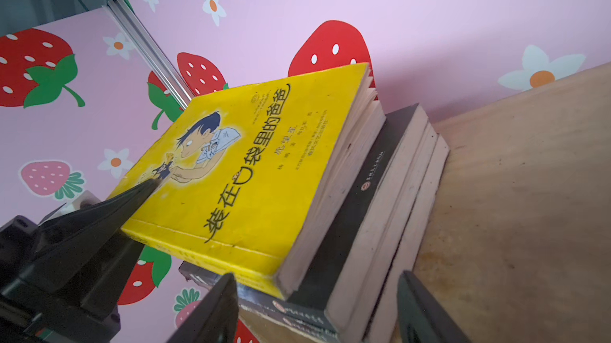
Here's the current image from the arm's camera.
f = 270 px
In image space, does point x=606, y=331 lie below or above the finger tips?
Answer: Below
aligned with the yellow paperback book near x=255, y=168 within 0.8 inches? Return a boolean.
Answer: False
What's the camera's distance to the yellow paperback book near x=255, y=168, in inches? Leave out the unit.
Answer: 5.9
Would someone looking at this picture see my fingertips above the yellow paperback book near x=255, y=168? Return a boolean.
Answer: False
